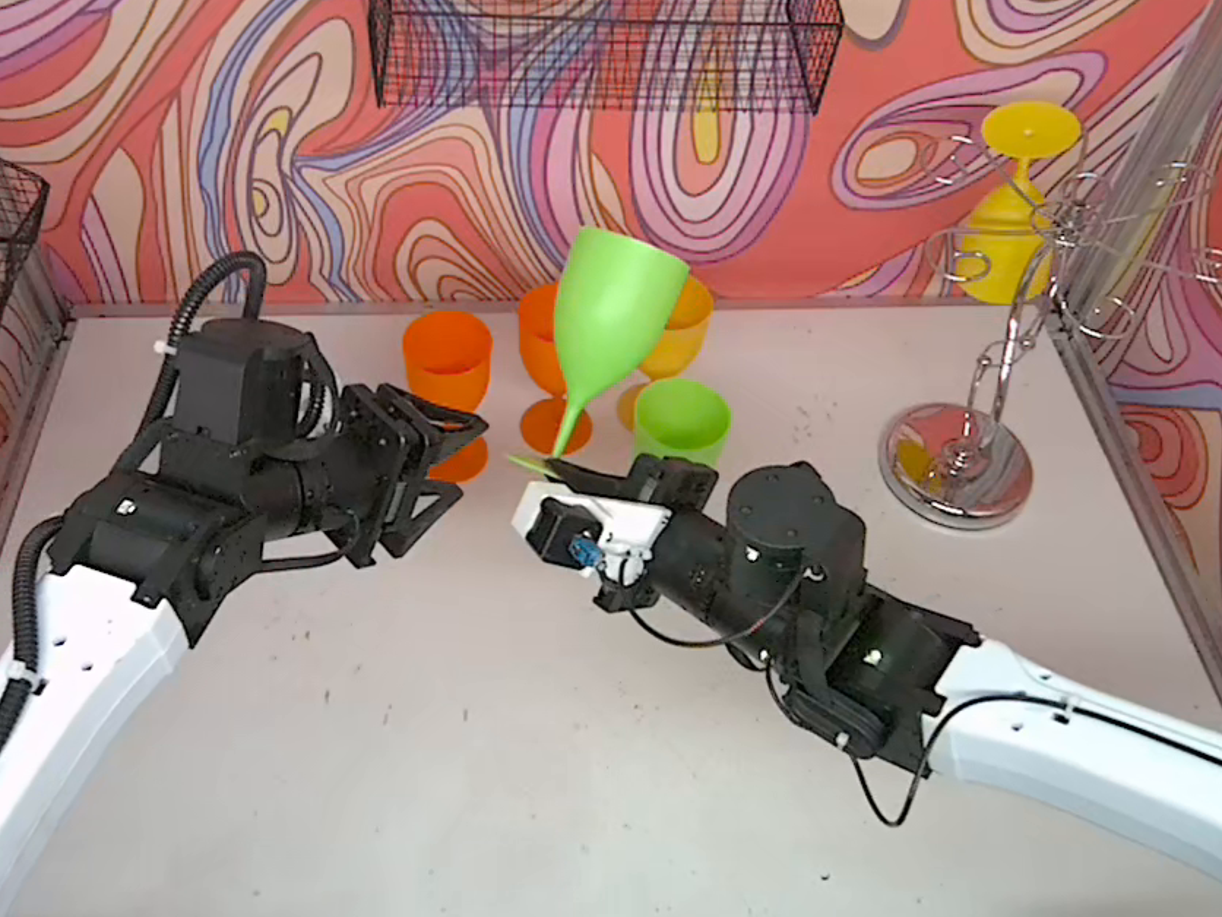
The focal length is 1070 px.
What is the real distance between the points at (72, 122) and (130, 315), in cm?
25.7
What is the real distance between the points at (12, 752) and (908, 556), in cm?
84.4
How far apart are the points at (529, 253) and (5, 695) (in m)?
0.866
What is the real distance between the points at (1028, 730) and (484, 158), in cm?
80.2
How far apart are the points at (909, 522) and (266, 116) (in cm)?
76.4
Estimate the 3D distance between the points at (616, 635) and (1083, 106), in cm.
71.9
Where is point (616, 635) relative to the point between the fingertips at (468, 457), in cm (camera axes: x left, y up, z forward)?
-12.4, -17.6, 25.4
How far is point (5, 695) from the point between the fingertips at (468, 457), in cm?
34.7
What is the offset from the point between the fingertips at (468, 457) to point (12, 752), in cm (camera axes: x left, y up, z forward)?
17.4, -10.9, -29.5
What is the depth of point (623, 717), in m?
0.924
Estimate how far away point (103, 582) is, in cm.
49.6
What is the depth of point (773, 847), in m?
0.858
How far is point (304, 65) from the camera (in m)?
1.052
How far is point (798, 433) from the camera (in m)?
1.126
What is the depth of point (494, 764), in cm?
89.4
